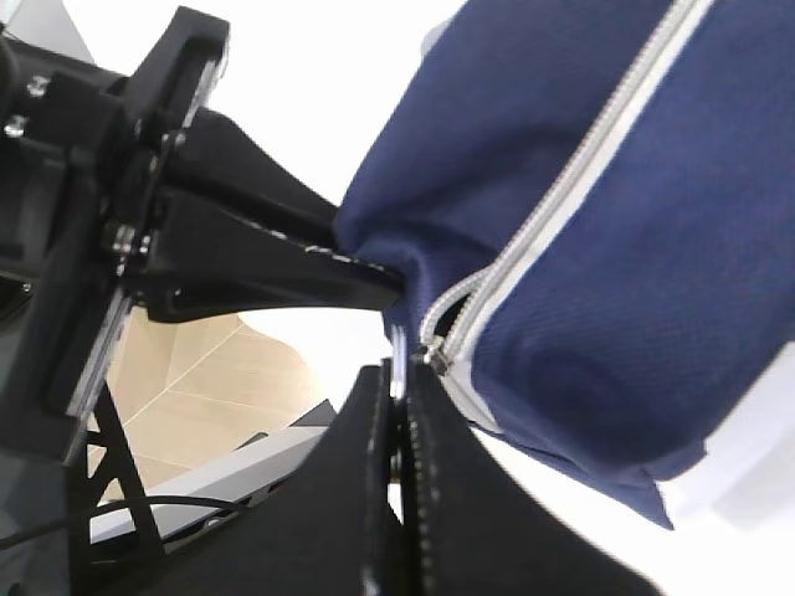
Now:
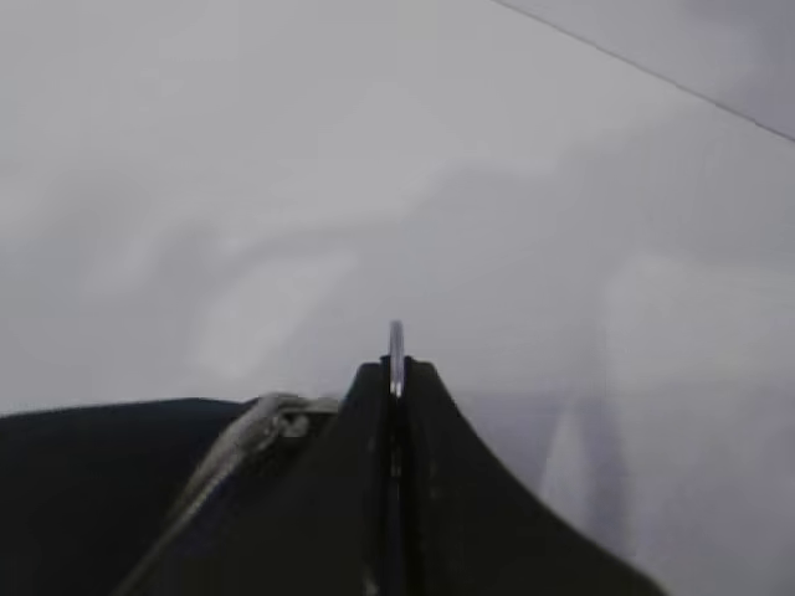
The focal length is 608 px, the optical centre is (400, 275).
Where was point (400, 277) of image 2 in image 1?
out of view
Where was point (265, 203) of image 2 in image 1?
out of view
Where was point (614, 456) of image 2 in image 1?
out of view
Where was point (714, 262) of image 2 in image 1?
out of view
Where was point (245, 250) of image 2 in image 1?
out of view
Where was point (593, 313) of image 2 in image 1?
out of view
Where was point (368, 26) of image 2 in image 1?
out of view
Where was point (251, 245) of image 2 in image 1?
out of view
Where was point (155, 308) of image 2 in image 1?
out of view
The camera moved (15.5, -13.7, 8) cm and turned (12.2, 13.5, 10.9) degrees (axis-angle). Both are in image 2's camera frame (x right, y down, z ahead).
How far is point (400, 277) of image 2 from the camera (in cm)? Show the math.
Same point in image 1: out of view, so can't triangulate
Depth ≈ 33.3 cm
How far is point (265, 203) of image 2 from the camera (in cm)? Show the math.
Same point in image 1: out of view, so can't triangulate
Depth ≈ 37.4 cm
